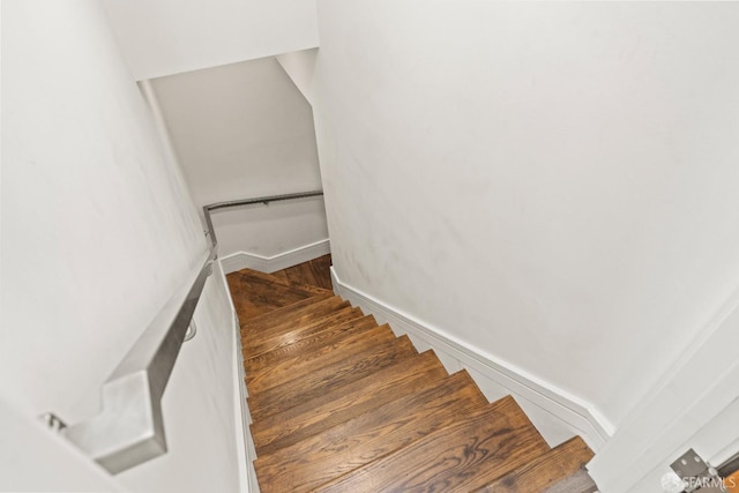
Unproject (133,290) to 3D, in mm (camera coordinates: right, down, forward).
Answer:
(-514, 96, 923)

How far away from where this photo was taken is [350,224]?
111 inches

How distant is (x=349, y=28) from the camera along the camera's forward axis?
6.12ft

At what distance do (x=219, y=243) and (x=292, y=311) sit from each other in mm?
1487

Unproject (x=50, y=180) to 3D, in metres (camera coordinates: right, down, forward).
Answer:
(-0.53, -0.11, 0.71)

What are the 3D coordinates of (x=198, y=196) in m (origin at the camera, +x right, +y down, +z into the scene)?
(-1.62, -0.47, 4.00)

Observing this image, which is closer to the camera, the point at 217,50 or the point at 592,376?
the point at 592,376

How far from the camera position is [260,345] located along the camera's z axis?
278cm

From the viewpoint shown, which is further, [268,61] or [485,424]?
[268,61]

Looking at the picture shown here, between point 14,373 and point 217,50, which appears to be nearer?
point 14,373

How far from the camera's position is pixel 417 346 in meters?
2.24

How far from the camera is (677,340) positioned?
85 centimetres

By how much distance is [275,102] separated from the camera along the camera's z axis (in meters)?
3.71

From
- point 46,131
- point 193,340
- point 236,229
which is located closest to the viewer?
point 46,131

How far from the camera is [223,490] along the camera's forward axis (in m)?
1.13

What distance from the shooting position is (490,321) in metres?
1.51

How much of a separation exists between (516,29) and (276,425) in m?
1.68

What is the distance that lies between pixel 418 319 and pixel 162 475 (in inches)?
60.2

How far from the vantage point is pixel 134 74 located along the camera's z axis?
2.08 m

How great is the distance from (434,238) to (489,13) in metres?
0.85

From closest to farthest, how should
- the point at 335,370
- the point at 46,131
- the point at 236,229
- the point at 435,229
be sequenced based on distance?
the point at 46,131 < the point at 435,229 < the point at 335,370 < the point at 236,229

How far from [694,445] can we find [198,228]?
8.06 feet

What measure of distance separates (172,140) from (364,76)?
2266 millimetres
